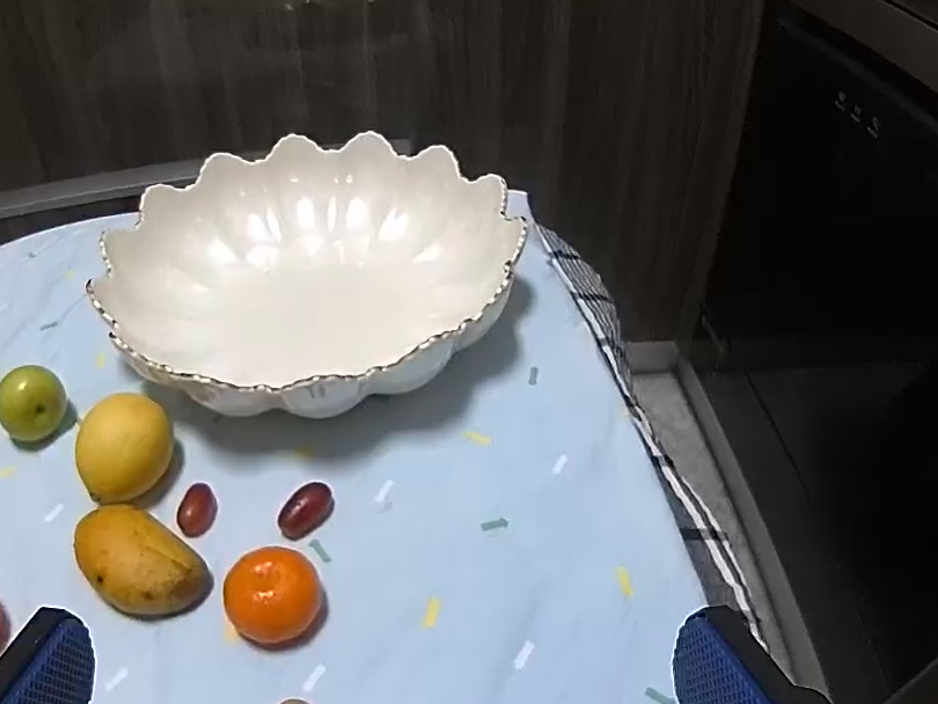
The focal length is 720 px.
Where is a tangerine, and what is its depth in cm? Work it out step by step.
Position in the image: (271, 587)
Opposite edges: (260, 547), (284, 643)
Size in the image = √((284 - 260)² + (643 - 547)²) = 99 px
Actual size ≈ 4.5 cm
Distance from the camera = focal length × actual size / size in the image = 720 × 4.5 / 99 = 32.7 cm
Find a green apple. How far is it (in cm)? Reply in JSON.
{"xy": [27, 404], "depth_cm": 40.2}
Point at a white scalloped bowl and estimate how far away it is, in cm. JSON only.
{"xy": [310, 279], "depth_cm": 52.1}
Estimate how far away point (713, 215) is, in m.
0.852
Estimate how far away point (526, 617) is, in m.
0.324
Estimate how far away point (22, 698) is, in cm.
8.3
